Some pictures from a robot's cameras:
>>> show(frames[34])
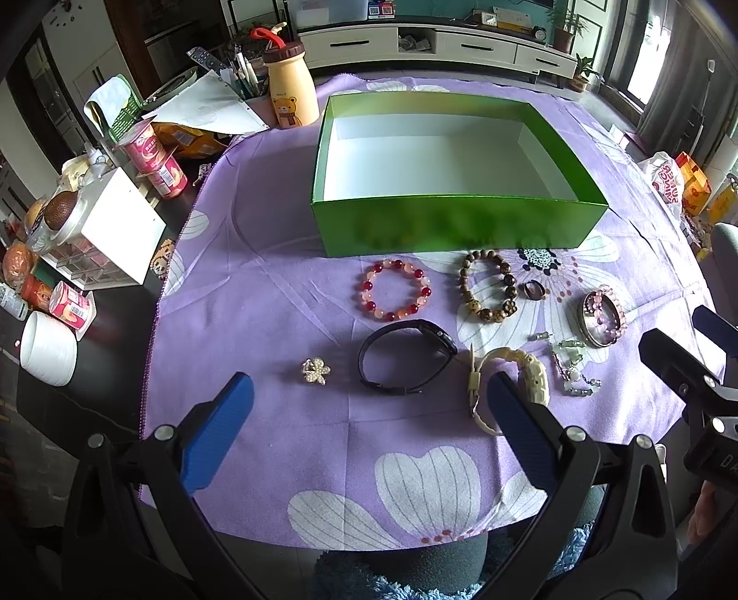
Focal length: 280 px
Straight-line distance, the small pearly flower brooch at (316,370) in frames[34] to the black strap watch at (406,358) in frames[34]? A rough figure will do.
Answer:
70 mm.
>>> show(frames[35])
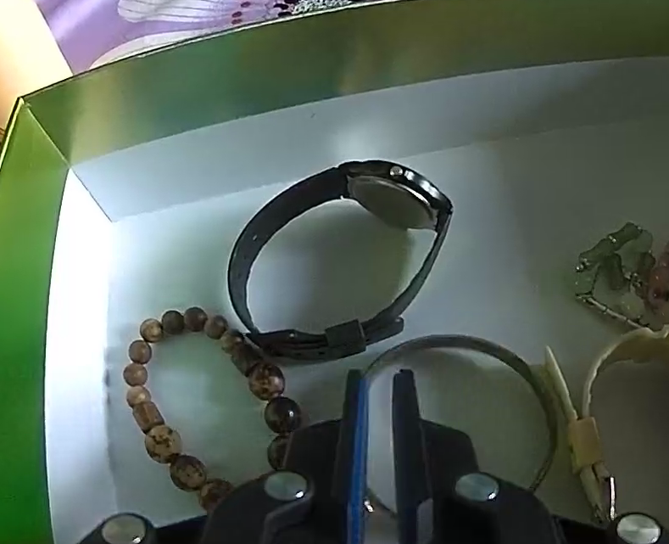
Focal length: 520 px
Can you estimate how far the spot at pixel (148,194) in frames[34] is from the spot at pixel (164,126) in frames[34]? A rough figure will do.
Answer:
119 mm.
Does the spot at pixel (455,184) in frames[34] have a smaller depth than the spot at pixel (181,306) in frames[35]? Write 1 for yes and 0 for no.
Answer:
0
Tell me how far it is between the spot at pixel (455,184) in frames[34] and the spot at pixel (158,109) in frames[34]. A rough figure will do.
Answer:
495 mm.
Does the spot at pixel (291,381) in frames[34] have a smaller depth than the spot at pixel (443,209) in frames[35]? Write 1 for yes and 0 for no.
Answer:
0
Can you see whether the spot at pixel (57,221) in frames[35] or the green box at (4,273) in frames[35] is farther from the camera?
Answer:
The spot at pixel (57,221) in frames[35].
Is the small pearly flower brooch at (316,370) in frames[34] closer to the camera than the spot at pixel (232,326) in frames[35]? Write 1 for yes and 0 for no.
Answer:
0
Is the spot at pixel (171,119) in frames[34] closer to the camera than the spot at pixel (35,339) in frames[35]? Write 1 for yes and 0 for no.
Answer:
0
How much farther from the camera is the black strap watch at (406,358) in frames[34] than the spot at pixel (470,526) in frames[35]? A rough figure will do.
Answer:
144 mm.
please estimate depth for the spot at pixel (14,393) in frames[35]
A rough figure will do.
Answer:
113 mm.
